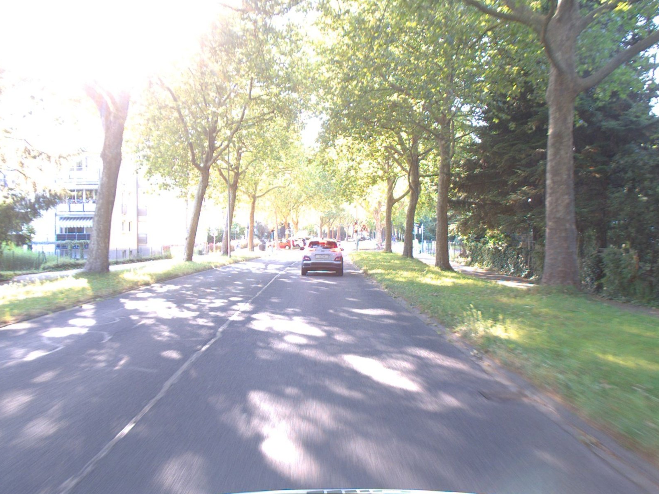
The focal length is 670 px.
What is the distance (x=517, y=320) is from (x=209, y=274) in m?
18.6

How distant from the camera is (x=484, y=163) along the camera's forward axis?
36293mm

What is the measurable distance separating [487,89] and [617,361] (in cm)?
1623

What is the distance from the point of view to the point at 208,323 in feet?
38.8

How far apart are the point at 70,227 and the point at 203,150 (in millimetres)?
22133

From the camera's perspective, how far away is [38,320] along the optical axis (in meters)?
12.1

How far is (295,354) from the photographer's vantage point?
8731 millimetres

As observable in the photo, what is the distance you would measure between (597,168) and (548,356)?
18035mm

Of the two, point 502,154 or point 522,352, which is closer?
point 522,352

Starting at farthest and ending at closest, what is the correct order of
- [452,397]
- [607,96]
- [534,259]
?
[534,259], [607,96], [452,397]

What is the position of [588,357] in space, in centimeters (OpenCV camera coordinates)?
(292, 119, 755)

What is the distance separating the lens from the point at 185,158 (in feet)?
135

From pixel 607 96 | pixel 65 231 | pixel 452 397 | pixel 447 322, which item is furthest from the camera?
pixel 65 231

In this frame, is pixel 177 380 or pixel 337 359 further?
pixel 337 359

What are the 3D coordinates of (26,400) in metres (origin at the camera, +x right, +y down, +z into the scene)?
(-2.84, 1.37, 6.23)

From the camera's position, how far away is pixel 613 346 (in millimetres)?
8083

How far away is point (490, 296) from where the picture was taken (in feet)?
50.4

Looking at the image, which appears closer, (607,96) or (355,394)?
(355,394)

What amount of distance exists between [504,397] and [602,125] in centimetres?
1952

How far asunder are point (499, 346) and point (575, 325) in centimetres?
209

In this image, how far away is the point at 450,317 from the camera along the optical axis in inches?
464

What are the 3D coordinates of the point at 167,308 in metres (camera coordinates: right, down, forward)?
(-3.46, 1.27, 14.21)

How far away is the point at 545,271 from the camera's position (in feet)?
54.2
